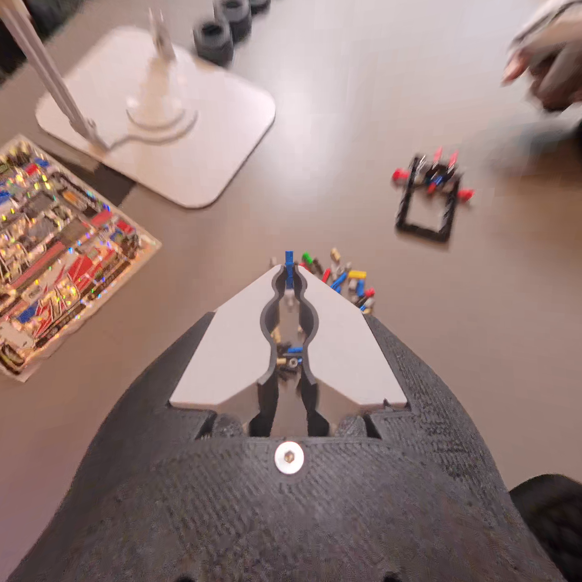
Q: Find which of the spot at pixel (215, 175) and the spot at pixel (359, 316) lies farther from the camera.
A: That would be the spot at pixel (215, 175).
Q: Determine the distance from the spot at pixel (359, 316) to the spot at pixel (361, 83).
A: They're about 0.341 m apart.
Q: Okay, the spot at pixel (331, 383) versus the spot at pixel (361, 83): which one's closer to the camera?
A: The nearer one is the spot at pixel (331, 383).
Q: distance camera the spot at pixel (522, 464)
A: Approximately 0.212 m.
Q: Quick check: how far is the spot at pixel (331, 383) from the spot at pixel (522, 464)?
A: ~0.267 m
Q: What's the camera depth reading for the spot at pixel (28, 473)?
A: Maybe 0.193 m.
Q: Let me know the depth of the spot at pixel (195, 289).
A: 0.235 m, roughly.
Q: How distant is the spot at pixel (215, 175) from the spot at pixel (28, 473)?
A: Roughly 0.303 m.
